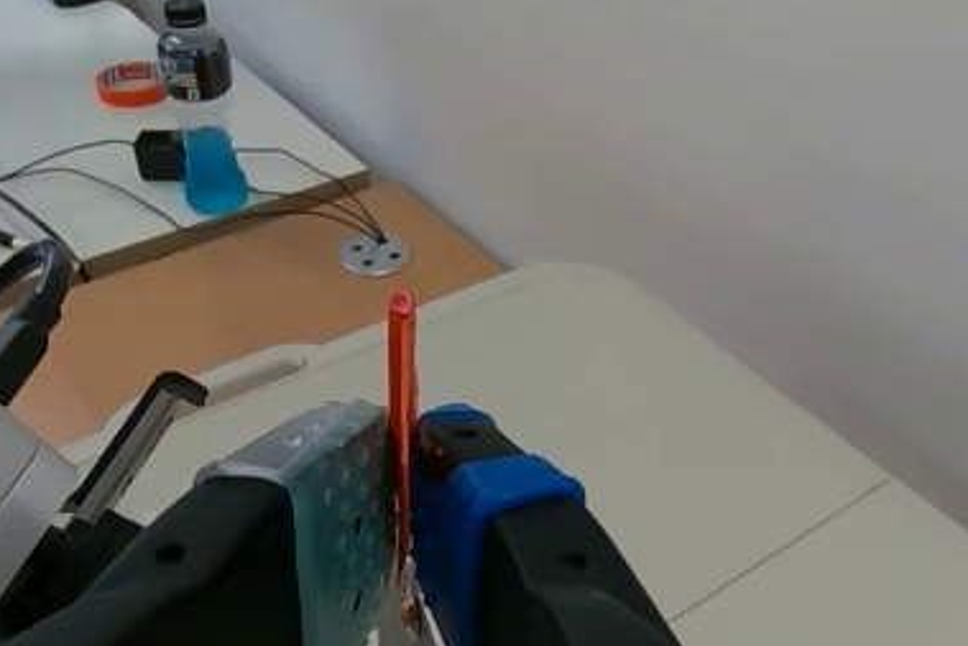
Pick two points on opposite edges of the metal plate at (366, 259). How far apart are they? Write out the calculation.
Actual span ~ 7.3 cm
Edges: (341, 262), (409, 251)
Span in pixels = sqrt((409 - 341)**2 + (262 - 251)**2) = 69 px
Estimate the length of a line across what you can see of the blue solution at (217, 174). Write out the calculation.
Actual span ~ 9.0 cm
Edges: (217, 128), (217, 213)
Span in pixels = 213 - 128 = 85 px
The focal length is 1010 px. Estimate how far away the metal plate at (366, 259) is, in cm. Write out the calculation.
Distance from the camera = focal length * actual span / span in pixels = 1010 * 7.3 / 69 = 106.9 cm
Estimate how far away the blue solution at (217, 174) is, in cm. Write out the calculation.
Distance from the camera = focal length * actual span / span in pixels = 1010 * 9.0 / 85 = 106.9 cm
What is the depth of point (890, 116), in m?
0.63
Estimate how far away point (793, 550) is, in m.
0.52
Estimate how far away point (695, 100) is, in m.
0.76
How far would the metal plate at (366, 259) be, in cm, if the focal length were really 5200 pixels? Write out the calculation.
Distance from the camera = focal length * actual span / span in pixels = 5200 * 7.3 / 69 = 550.1 cm
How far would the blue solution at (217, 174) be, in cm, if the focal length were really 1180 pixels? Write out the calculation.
Distance from the camera = focal length * actual span / span in pixels = 1180 * 9.0 / 85 = 124.9 cm
